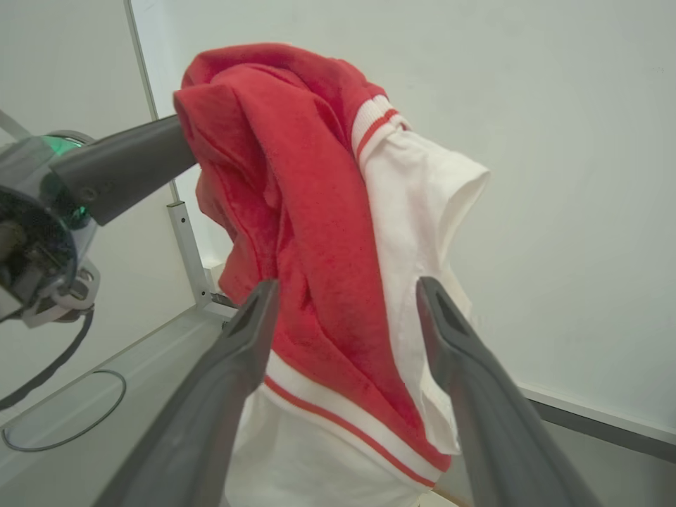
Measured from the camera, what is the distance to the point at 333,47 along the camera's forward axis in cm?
57.6

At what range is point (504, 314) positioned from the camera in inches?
23.53

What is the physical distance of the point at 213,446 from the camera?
0.213 feet

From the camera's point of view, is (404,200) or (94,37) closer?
(404,200)

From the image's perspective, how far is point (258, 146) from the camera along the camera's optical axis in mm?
142

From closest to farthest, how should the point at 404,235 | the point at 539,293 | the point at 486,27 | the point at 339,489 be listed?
the point at 404,235 → the point at 339,489 → the point at 486,27 → the point at 539,293

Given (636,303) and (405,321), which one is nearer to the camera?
(405,321)

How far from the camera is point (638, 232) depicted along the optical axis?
43.7 cm

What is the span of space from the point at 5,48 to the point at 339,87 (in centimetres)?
78.5

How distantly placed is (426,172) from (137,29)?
88.9cm

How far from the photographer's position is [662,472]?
50.5cm

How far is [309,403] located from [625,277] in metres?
0.54

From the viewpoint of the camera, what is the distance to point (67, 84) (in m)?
0.67

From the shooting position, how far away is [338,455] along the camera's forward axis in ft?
0.50

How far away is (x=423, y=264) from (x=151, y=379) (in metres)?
0.92

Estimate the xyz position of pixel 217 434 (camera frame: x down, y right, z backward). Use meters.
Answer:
(0.035, -0.023, -0.067)

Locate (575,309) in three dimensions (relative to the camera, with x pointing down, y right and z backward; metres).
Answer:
(0.090, 0.379, -0.524)

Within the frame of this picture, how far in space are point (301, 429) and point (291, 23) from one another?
0.66 m

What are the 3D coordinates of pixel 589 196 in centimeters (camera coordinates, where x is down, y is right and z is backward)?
(-7.9, 34.9, -45.4)

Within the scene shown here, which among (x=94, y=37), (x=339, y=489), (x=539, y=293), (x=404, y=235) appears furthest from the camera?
(x=94, y=37)

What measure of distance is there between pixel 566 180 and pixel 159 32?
866 mm

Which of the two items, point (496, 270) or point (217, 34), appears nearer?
point (496, 270)

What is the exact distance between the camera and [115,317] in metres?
0.81
